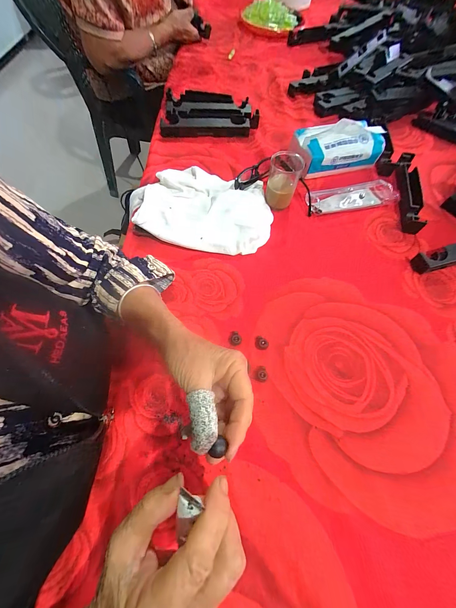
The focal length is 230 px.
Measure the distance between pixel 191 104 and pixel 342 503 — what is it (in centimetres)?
74.5

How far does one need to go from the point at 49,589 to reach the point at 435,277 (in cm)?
59.7

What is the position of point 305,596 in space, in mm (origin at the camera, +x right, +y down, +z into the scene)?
(71, 270, 217)

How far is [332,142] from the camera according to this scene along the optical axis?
430 mm

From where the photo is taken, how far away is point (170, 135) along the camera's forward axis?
526 millimetres

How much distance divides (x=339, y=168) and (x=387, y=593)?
59.3 centimetres

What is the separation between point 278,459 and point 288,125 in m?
0.660

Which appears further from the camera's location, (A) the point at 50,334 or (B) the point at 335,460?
(B) the point at 335,460

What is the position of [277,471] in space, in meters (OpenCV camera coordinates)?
(0.054, 0.185, 0.258)

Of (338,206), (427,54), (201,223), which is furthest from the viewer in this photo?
(427,54)

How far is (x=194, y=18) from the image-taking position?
65.6 centimetres

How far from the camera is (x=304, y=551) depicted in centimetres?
23.1

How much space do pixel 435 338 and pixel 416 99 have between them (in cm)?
56.8

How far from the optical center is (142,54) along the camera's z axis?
0.650m

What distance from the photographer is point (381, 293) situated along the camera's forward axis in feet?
1.178

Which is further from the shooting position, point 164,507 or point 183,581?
point 164,507

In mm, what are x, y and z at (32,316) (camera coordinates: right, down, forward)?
(-160, 11, 192)

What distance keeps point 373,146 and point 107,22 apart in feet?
2.216

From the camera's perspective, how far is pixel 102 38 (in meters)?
0.578

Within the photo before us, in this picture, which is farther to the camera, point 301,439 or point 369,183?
point 369,183

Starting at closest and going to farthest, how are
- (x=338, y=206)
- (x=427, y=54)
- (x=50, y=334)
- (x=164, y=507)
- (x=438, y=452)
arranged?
(x=164, y=507) → (x=50, y=334) → (x=438, y=452) → (x=338, y=206) → (x=427, y=54)

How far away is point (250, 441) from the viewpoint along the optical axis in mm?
272

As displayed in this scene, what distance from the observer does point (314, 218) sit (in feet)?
1.385
